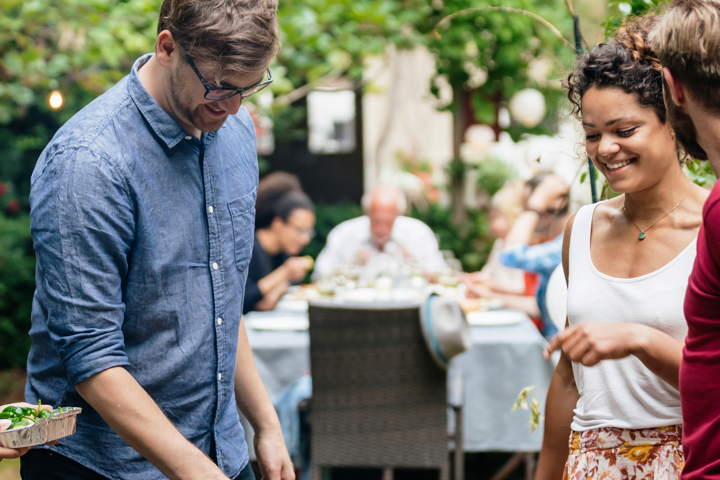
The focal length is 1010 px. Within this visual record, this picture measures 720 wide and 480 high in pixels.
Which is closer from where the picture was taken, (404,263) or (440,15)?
(404,263)

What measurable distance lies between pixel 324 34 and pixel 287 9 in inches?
14.7

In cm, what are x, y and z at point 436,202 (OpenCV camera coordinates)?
(80, -40, 1073)

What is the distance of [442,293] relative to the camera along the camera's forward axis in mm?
5387

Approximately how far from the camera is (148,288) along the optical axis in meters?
1.85

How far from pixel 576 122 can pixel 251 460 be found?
2.74m

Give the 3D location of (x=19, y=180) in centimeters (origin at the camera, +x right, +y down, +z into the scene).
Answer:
(-327, -57, 965)

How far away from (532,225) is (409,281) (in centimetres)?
76

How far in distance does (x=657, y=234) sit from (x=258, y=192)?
150 inches

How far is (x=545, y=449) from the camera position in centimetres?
214

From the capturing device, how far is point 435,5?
8.61 meters

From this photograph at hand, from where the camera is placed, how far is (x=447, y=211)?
10.3m

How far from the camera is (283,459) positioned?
211 centimetres

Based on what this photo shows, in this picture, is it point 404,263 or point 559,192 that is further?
point 404,263

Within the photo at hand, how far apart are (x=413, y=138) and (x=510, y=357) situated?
32.5ft

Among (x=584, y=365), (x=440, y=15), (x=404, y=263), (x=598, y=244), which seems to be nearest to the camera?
(x=584, y=365)

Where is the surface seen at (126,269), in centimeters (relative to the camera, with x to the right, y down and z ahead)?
(-42, 5, 182)

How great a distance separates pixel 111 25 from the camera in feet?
20.6

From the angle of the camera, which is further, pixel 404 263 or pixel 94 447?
pixel 404 263

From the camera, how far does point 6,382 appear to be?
7216 mm

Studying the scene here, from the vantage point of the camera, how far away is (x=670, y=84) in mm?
1484

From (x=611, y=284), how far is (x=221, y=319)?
2.45ft

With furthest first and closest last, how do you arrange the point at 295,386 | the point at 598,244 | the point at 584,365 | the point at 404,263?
1. the point at 404,263
2. the point at 295,386
3. the point at 598,244
4. the point at 584,365
